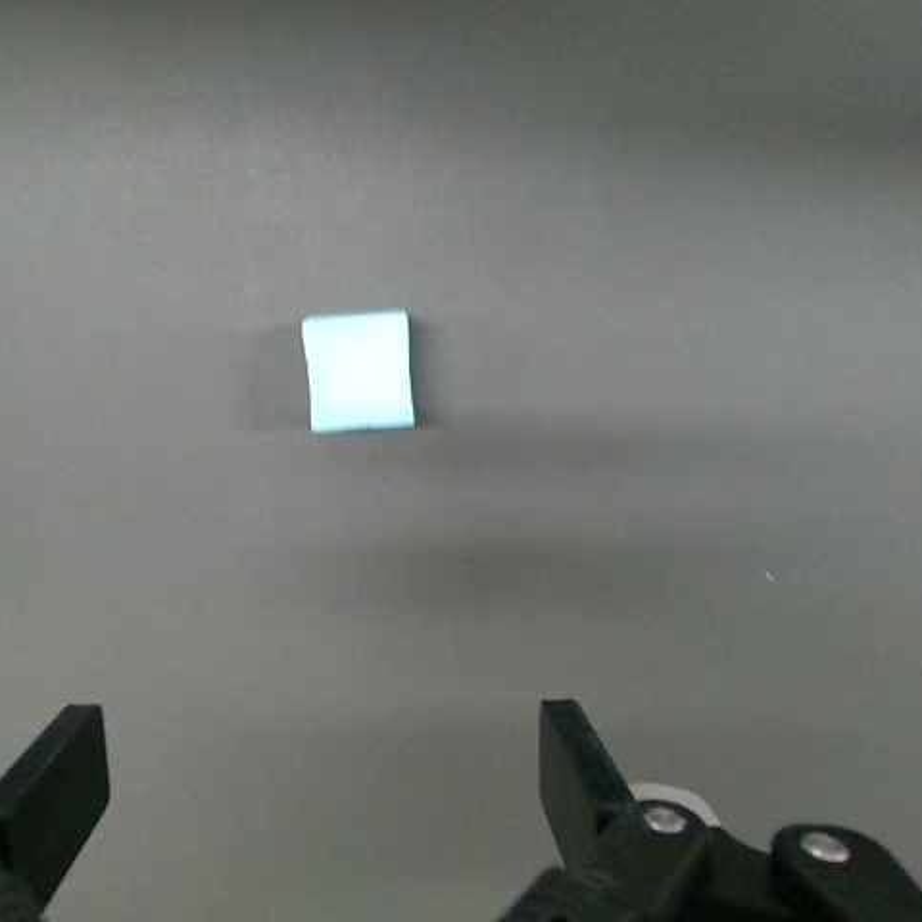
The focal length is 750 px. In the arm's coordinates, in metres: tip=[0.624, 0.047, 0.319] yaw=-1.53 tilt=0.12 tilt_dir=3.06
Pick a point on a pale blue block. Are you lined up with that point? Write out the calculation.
Pale blue block: at (356, 350)
Going straight down, the gripper lands at: (363, 465)
Gap right in the image ≈ -0.001 m
Gap up in the image ≈ 0.075 m
Image right, in the arm's axes = (cos(yaw), sin(yaw)) = (cos(-1.53), sin(-1.53)) = (0.041, -0.999)
Image up, in the arm's axes = (-sin(yaw), cos(yaw)) = (0.999, 0.041)
Move = gap right · image right + gap up · image up = -0.001 · (0.041, -0.999) + 0.075 · (0.999, 0.041) = (0.075, 0.004) m
Goal = tip + move = (0.624, 0.047) + (0.075, 0.004) = (0.699, 0.051) m
Length of the move = √(0.075² + 0.004²) = 0.075 m
Lined up (within 0.02 m)? 0.075 ≥ 0.02, so no
